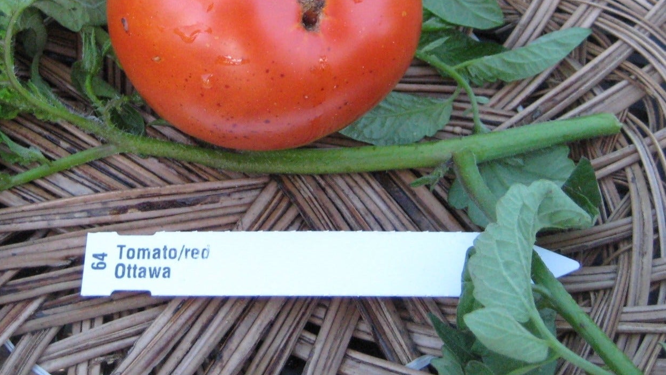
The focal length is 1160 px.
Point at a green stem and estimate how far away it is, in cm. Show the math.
Location: (367, 155)
Edges: (88, 130), (618, 126)
Apparent size = √((618 - 88)² + (130 - 126)²) = 530 px
Actual size ≈ 14.4 cm
Depth = focal length · actual size / apparent size = 1160 · 14.4 / 530 = 31.5 cm
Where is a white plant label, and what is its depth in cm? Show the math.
Location: (284, 263)
Edges: (86, 263), (575, 263)
Apparent size = 575 - 86 = 489 px
Actual size ≈ 13.2 cm
Depth = focal length · actual size / apparent size = 1160 · 13.2 / 489 = 31.3 cm
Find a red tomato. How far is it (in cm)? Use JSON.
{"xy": [261, 4], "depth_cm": 26.3}
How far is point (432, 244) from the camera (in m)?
0.314
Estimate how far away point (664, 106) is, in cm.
32.9
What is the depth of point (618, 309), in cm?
31.1
